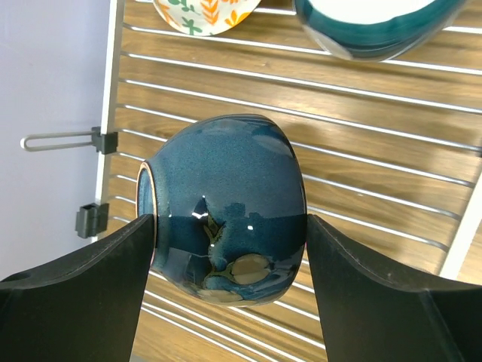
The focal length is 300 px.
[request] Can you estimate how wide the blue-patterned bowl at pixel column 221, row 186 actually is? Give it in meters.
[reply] approx. 0.071 m
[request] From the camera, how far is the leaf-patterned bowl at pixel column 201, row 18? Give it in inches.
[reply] approx. 8.9 in
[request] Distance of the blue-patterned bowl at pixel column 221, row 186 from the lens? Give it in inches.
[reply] approx. 5.2 in
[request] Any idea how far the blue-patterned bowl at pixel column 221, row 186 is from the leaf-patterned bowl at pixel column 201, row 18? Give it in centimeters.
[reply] approx. 16.1 cm
